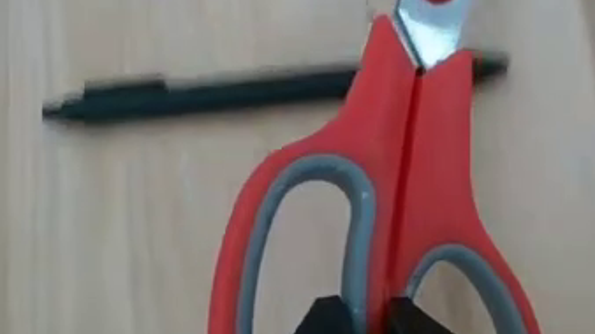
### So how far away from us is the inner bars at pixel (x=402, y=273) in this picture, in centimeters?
10.9 cm

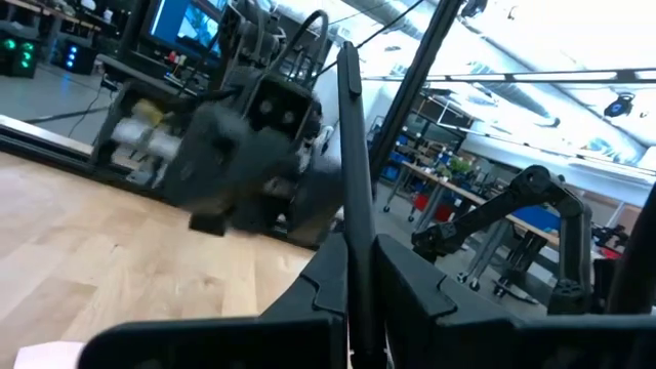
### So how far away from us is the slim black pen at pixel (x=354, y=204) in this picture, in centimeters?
10.2 cm

